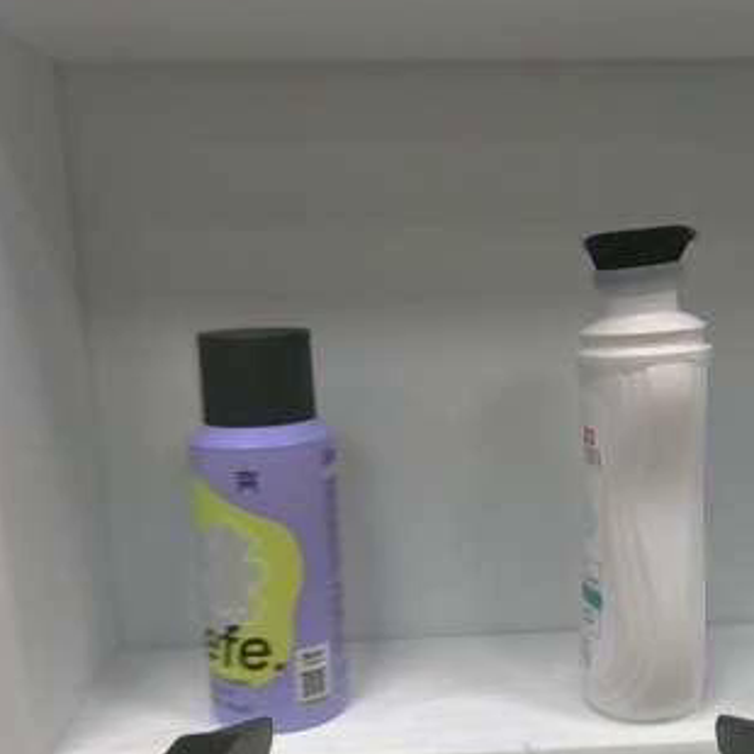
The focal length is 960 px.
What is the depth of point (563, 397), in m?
0.34
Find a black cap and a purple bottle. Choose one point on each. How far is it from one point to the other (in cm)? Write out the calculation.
Black cap: pixel (256, 370), depth ≈ 27.0 cm
Purple bottle: pixel (261, 456), depth ≈ 26.9 cm
Offset across the image ≈ 2.4 cm
Depth offset = 27.0 − 26.9 = 0.1 cm
Straight-line distance = √(offset across the image² + depth offset²) = √(2.4² + 0.1²) = 2.4 cm
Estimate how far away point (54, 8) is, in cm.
23.1
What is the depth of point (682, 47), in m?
0.29
